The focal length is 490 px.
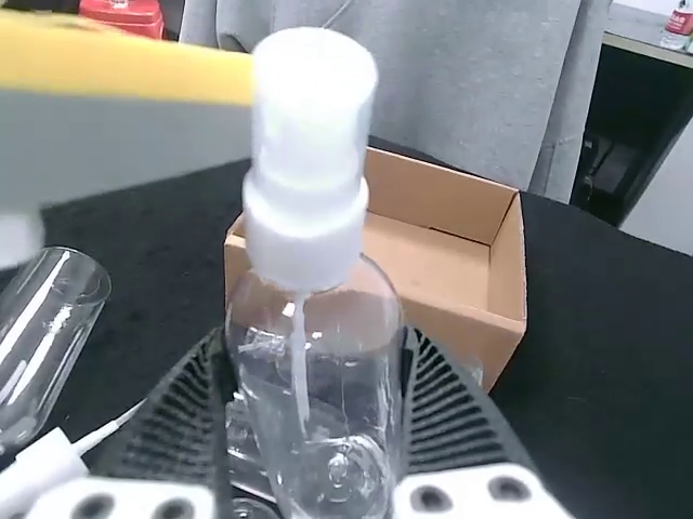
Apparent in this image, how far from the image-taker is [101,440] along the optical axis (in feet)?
0.693

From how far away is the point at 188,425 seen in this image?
9.4 centimetres

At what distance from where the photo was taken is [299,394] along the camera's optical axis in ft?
0.388

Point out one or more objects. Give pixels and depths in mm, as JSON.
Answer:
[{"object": "bottle", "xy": [314, 377], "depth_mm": 116}]

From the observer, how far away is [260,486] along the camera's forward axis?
18.6 cm

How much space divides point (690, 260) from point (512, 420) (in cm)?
24.9

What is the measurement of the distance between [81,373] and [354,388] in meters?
0.177

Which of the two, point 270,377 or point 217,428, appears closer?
point 217,428

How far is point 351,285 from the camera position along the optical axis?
0.113 meters

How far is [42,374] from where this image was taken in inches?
8.68

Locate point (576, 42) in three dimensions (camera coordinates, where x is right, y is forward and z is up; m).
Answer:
(0.263, 0.547, 0.236)

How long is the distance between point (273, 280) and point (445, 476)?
0.051 m

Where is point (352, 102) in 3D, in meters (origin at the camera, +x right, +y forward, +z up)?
(0.002, 0.081, 0.025)

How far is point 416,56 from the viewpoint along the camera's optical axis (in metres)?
0.572

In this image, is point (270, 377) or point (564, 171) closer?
point (270, 377)

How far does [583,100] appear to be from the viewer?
0.579 m

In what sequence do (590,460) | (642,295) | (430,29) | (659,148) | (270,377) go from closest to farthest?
(270,377) → (590,460) → (642,295) → (430,29) → (659,148)
